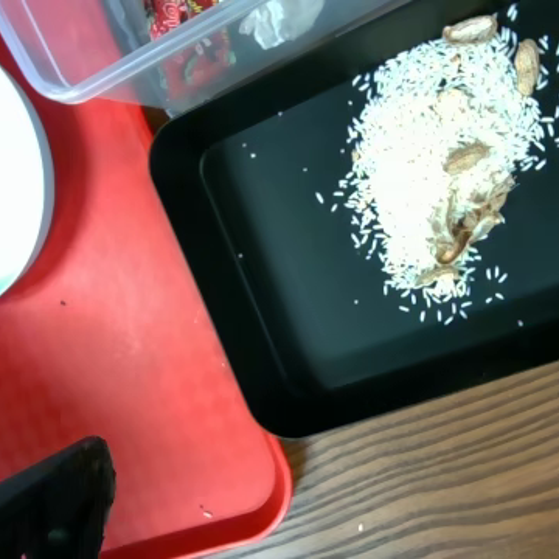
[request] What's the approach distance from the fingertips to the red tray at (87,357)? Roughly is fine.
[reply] 21 cm
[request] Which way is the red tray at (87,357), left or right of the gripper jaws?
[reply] left
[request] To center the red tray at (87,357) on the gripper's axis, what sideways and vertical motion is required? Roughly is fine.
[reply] 18 cm to the left, 12 cm down
